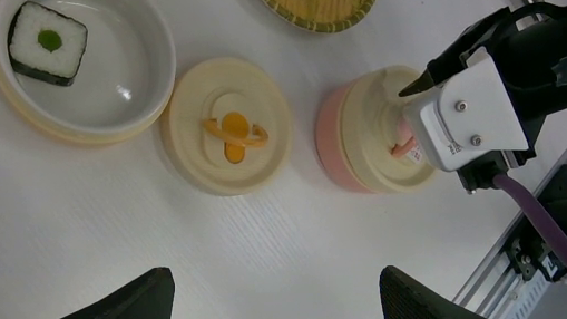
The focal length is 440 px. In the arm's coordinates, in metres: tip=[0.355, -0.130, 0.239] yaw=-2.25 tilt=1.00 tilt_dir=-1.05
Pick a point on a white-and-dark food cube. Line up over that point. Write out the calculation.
White-and-dark food cube: pixel (47, 40)
Spot straight below the gripper: (138, 256)
Gap right in the image: about -0.069 m
Gap up in the image: about 0.142 m
Image right, in the arm's axes = (cos(yaw), sin(yaw)) = (cos(-2.25), sin(-2.25)) = (-0.628, -0.778)
Image up, in the arm's axes = (-sin(yaw), cos(yaw)) = (0.778, -0.628)
Move = gap right * image right + gap up * image up = -0.069 * (-0.628, -0.778) + 0.142 * (0.778, -0.628) = (0.154, -0.035) m
Target = tip + move = (0.355, -0.130) + (0.154, -0.035) = (0.509, -0.165) m
Distance to move = sqrt(0.154^2 + (-0.035)^2) = 0.158 m
Lined up before the move (within 0.02 m)? 0.158 >= 0.02, so no
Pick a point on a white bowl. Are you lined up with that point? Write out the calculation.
White bowl: pixel (119, 94)
Spot straight below the gripper: (138, 256)
Gap right in the image: about -0.018 m
Gap up in the image: about 0.123 m
Image right, in the arm's axes = (cos(yaw), sin(yaw)) = (cos(-2.25), sin(-2.25)) = (-0.628, -0.778)
Image up, in the arm's axes = (-sin(yaw), cos(yaw)) = (0.778, -0.628)
Move = gap right * image right + gap up * image up = -0.018 * (-0.628, -0.778) + 0.123 * (0.778, -0.628) = (0.107, -0.063) m
Target = tip + move = (0.355, -0.130) + (0.107, -0.063) = (0.462, -0.193) m
Distance to move = sqrt(0.107^2 + (-0.063)^2) = 0.124 m
Lined up (within 0.02 m)? 0.124 >= 0.02, so no
